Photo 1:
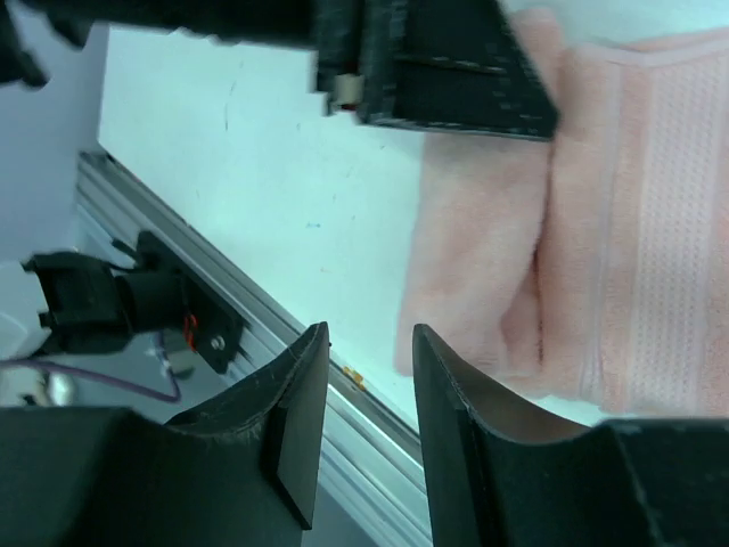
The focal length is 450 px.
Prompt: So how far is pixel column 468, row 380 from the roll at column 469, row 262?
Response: about 4.5 inches

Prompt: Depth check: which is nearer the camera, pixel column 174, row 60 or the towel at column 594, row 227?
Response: the towel at column 594, row 227

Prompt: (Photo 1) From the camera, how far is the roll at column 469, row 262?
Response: about 8.0 inches

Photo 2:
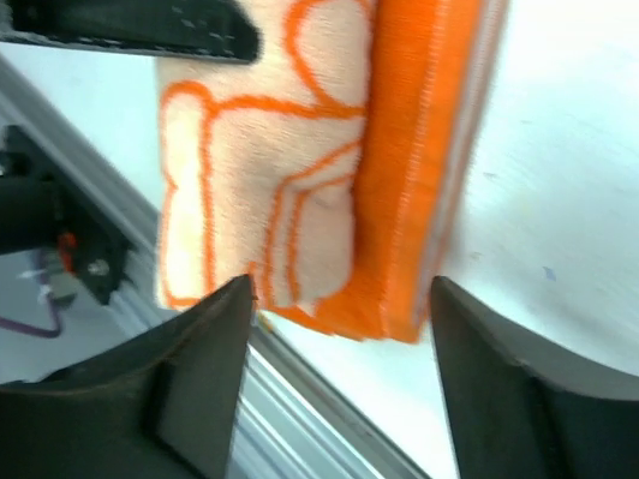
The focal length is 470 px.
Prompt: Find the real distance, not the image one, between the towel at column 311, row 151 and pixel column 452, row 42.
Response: about 2.7 inches

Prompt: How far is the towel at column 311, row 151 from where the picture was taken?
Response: about 6.8 inches

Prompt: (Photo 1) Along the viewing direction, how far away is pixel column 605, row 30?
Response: about 8.8 inches

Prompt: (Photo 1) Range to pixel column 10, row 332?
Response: about 12.8 inches

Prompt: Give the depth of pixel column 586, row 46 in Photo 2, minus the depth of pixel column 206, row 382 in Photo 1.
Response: -12.2 inches

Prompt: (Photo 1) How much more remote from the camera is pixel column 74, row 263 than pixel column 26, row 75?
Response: about 9.1 inches

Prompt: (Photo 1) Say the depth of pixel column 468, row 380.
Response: about 3.7 inches

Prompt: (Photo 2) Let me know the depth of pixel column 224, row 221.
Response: about 6.7 inches

